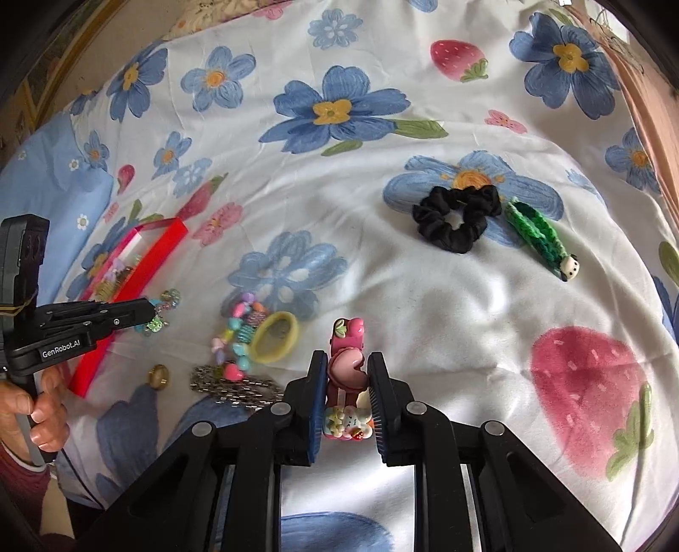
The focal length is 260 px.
lens-to-pink hair clip at (x=346, y=367) distance:
11 cm
farther of the point at (x=237, y=240) and the point at (x=503, y=399):
The point at (x=237, y=240)
depth of the red-rimmed box at (x=144, y=271):
27 cm
